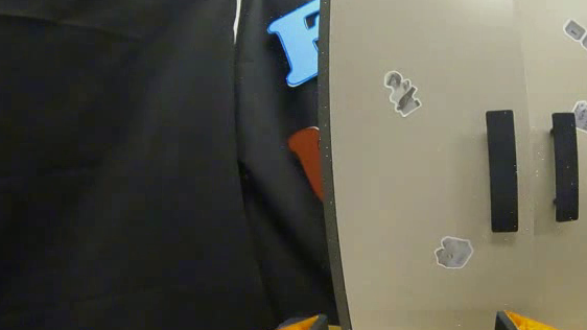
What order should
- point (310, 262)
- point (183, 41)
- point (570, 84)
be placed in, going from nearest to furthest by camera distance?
point (570, 84), point (183, 41), point (310, 262)

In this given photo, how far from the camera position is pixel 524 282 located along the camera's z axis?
1.076 feet

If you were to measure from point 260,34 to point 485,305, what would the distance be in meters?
1.196

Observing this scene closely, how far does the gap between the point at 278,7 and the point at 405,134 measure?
102.7 centimetres

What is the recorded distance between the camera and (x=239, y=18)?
120.3cm

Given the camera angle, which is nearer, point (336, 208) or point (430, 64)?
point (430, 64)

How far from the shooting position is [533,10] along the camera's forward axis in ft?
1.021

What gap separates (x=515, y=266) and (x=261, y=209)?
3.096ft

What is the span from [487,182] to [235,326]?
1.013 m

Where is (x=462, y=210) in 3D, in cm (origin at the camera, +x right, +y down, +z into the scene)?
(20.3, 6.4, 36.6)

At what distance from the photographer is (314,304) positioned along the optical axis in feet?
3.825

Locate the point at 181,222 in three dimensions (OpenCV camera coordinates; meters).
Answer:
(-0.348, 0.186, 0.957)

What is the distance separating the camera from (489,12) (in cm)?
33.8

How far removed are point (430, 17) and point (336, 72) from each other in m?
0.152

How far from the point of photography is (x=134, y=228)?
836mm

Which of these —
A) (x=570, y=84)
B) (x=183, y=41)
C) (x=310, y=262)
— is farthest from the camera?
(x=310, y=262)

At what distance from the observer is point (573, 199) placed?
0.901ft

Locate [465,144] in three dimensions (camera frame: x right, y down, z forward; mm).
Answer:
(204, -29, 361)

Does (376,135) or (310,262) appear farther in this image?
(310,262)

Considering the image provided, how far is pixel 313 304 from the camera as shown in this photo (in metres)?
1.167

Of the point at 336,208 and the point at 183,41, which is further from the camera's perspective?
the point at 183,41

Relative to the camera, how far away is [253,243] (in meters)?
1.204

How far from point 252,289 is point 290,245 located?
23.5 cm
